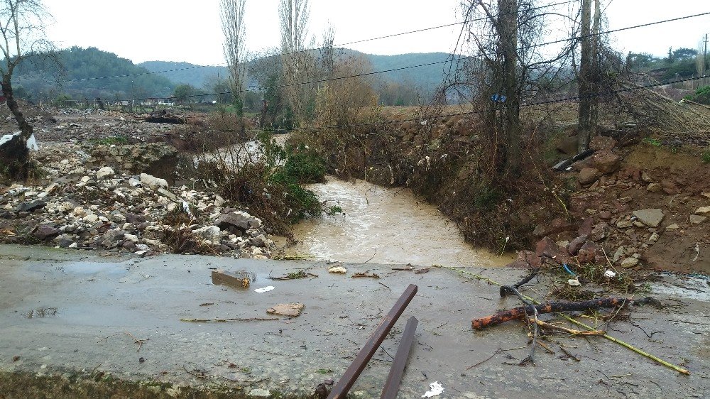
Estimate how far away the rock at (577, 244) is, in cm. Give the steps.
Endpoints: (586, 233), (569, 254)
True size ≈ 34.2 cm
Apparent size = √((586 - 569)² + (254 - 233)²) = 27 px
Focal length ≈ 450 px
Distance from the camera = focal length × true size / apparent size = 450 × 34.2 / 27 = 570.0 cm
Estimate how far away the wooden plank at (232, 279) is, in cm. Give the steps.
Endpoints: (210, 275), (250, 283)
True size ≈ 38.0 cm
Apparent size = √((250 - 210)² + (283 - 275)²) = 41 px
Distance from the camera = focal length × true size / apparent size = 450 × 38.0 / 41 = 417.1 cm
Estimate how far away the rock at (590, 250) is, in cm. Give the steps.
Endpoints: (577, 254), (602, 254)
True size ≈ 25.7 cm
Apparent size = 602 - 577 = 25 px
Distance from the camera = focal length × true size / apparent size = 450 × 25.7 / 25 = 462.6 cm
